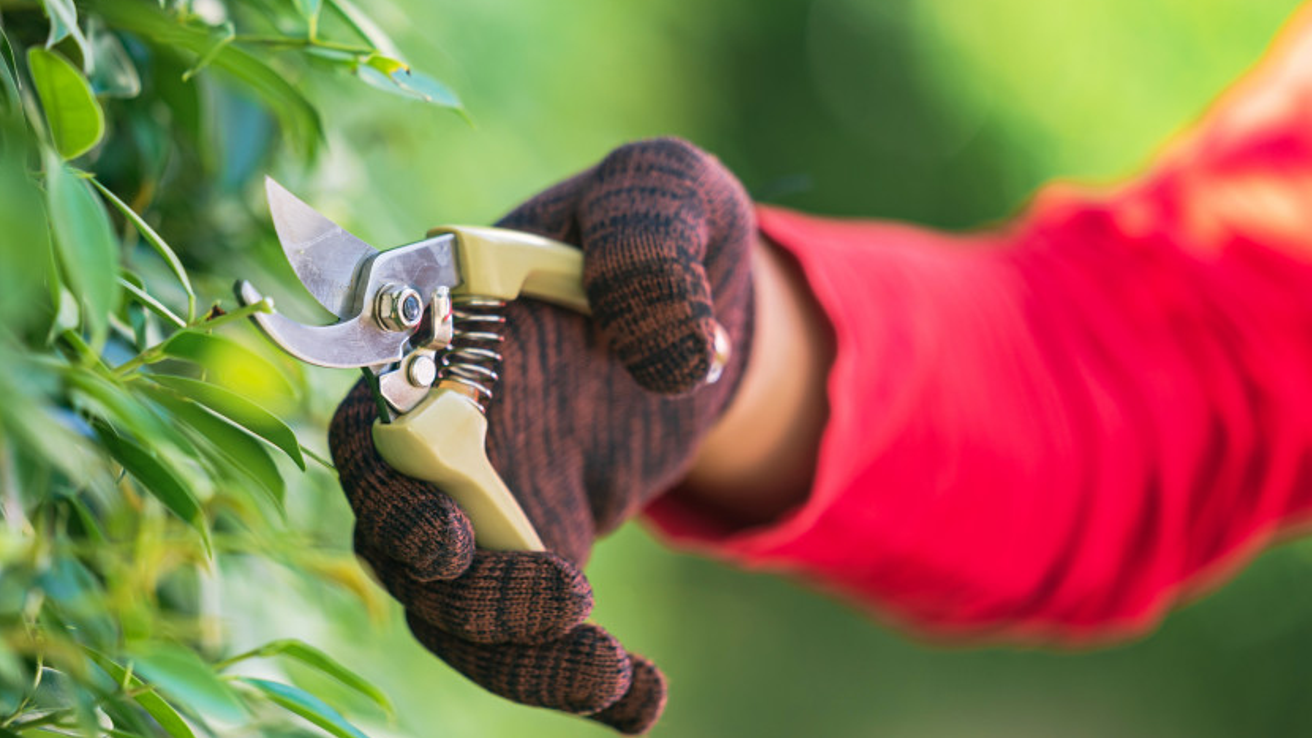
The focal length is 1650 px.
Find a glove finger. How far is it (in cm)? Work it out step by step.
Location: (666, 259)
Edges: (656, 139), (677, 392)
Span in pixels = √((677 − 656)² + (392 − 139)²) = 254 px
Real span ≈ 6.6 cm
Distance = focal length × real span ÷ span in pixels = 1650 × 6.6 ÷ 254 = 42.9 cm
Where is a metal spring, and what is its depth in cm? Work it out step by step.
Location: (476, 346)
Edges: (478, 297), (478, 406)
Span in pixels = 406 − 297 = 109 px
Real span ≈ 2.8 cm
Distance = focal length × real span ÷ span in pixels = 1650 × 2.8 ÷ 109 = 42.4 cm
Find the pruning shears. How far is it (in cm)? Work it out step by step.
Location: (424, 340)
Edges: (271, 180), (541, 549)
Span in pixels = √((541 − 271)² + (549 − 180)²) = 457 px
Real span ≈ 11.0 cm
Distance = focal length × real span ÷ span in pixels = 1650 × 11.0 ÷ 457 = 39.7 cm
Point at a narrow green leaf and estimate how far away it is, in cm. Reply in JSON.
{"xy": [222, 62], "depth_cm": 38.4}
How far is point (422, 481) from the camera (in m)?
0.398
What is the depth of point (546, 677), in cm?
41.1
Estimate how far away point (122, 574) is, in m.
0.390
